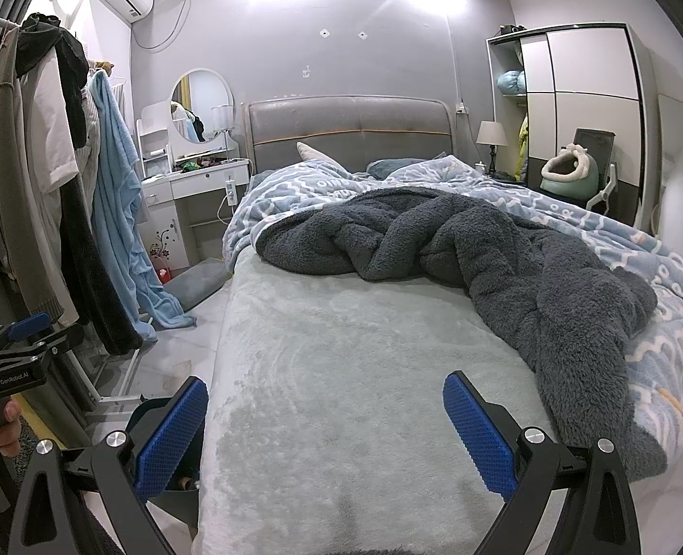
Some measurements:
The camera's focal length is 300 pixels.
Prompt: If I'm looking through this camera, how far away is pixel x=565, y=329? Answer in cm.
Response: Roughly 22.5 cm.

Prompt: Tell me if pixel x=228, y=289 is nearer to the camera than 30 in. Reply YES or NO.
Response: NO.

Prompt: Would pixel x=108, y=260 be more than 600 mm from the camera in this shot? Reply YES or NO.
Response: YES.

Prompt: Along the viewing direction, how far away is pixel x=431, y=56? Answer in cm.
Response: Roughly 181.9 cm.

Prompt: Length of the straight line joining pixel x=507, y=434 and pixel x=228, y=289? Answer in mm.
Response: Roughly 1631 mm.

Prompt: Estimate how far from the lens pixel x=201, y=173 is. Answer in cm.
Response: Roughly 150.9 cm.

